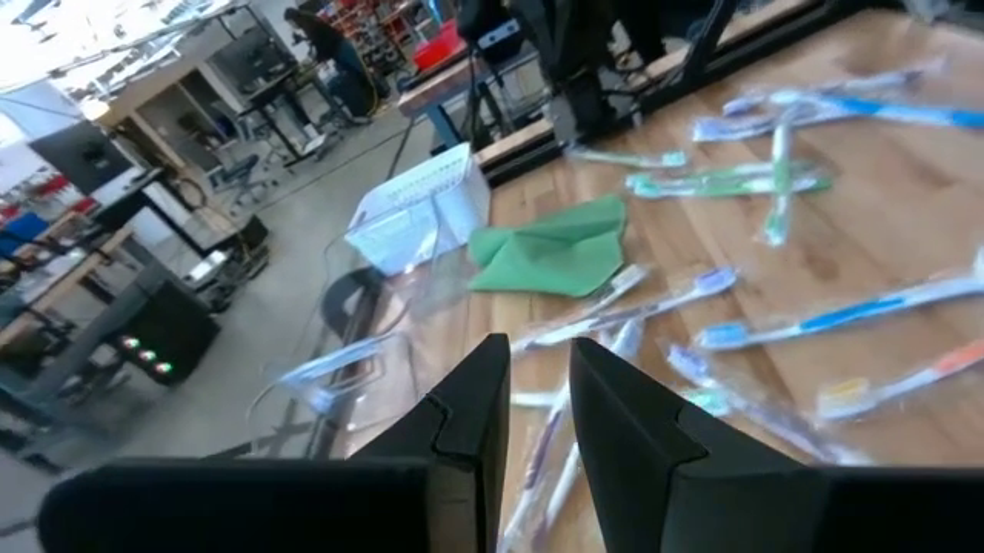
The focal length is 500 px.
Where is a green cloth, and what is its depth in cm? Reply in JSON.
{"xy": [555, 255], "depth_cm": 54.3}
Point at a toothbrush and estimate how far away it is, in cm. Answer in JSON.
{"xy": [723, 337], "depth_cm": 36.7}
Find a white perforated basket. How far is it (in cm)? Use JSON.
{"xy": [394, 220], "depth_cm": 66.9}
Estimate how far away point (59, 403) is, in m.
2.937
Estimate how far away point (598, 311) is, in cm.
47.3
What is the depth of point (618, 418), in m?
0.074
